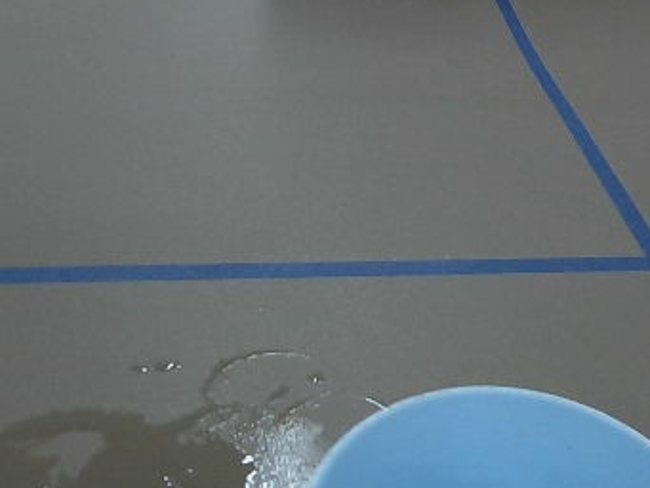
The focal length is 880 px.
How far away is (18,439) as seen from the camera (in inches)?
10.90

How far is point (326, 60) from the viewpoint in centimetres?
53.3

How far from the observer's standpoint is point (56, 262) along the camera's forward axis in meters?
0.355

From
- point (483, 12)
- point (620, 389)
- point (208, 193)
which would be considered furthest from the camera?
point (483, 12)

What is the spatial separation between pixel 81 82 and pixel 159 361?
0.233 meters

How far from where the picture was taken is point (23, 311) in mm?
330

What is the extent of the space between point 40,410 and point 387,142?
8.94 inches

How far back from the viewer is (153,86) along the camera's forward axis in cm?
49.2

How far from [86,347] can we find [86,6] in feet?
1.097

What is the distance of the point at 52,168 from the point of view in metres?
0.415

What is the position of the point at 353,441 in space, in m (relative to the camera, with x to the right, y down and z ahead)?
(0.005, 0.037, 0.164)

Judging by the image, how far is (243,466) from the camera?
268mm

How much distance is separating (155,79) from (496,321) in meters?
0.259

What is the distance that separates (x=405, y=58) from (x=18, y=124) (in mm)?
223

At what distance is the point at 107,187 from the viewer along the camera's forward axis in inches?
15.84

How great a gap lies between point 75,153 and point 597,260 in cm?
24.3

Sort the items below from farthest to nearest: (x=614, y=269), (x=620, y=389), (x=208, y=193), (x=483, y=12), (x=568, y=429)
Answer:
1. (x=483, y=12)
2. (x=208, y=193)
3. (x=614, y=269)
4. (x=620, y=389)
5. (x=568, y=429)

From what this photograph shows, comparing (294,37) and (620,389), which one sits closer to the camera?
(620,389)

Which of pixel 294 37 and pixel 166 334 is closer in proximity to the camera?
pixel 166 334

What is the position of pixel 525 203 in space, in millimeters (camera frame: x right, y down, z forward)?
(93, -19, 403)

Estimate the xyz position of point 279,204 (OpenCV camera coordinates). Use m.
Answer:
(-0.020, -0.017, 0.395)

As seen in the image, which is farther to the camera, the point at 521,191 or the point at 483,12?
the point at 483,12

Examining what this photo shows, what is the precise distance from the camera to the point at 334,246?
14.51 inches
